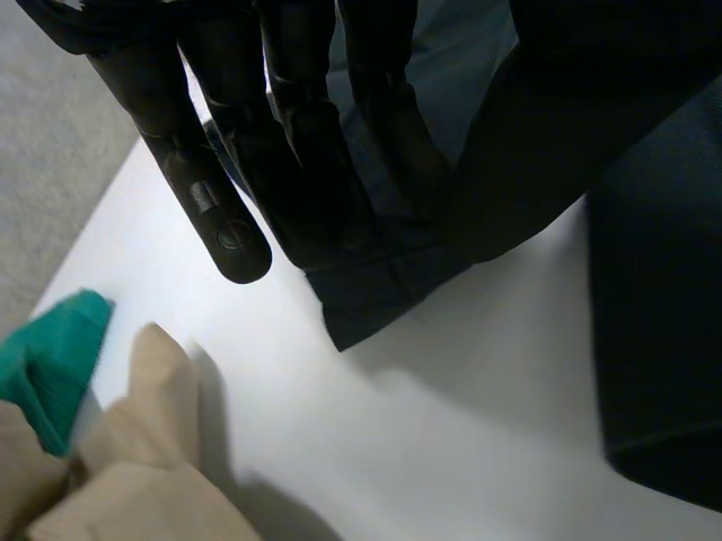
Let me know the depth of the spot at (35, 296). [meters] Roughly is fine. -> 0.54 meters from the camera.
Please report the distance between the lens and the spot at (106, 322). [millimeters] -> Estimated at 366 millimeters.
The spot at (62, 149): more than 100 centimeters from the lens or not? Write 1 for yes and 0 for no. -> 0
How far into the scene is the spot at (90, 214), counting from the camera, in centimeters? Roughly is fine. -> Approximately 55 centimeters.
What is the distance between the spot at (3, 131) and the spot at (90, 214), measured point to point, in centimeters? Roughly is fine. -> Around 12 centimeters.
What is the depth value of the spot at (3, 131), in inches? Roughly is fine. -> I'd estimate 19 inches.
